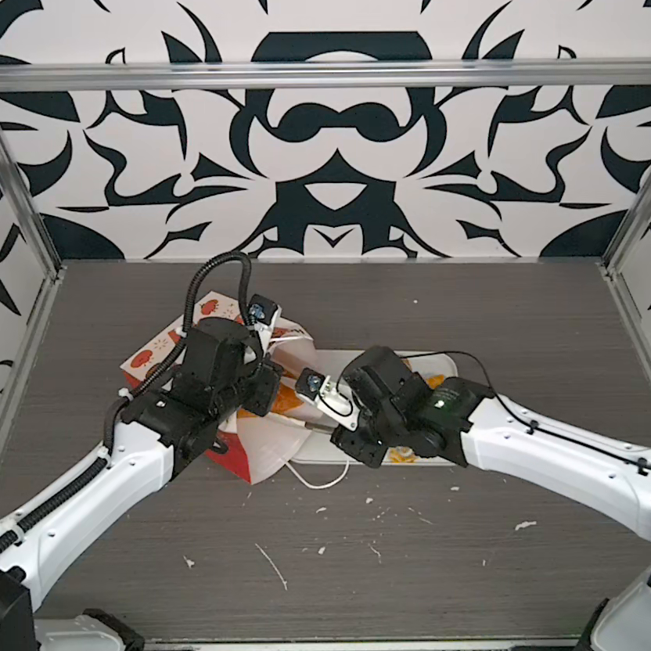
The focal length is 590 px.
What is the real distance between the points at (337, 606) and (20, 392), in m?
0.67
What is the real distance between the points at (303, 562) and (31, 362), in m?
0.64
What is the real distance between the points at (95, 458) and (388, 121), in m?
0.78
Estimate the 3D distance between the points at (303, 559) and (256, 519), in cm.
9.2
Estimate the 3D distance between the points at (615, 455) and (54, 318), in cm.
103.6
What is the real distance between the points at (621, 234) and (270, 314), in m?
0.85
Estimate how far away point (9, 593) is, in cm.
40.7
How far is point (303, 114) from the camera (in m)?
1.02
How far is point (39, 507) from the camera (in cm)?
47.1
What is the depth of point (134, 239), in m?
1.24
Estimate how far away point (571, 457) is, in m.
0.51
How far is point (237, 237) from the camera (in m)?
1.23
